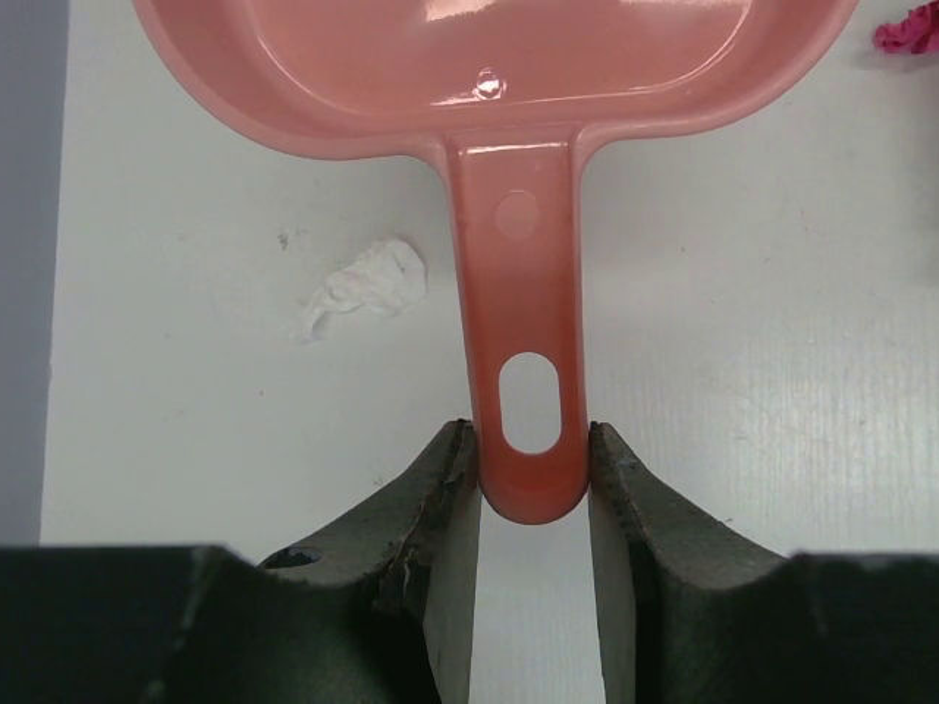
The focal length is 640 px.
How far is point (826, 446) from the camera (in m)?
0.281
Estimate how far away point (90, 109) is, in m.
0.391
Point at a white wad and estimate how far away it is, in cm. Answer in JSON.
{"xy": [367, 280], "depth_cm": 33.3}
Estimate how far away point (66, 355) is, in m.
0.382
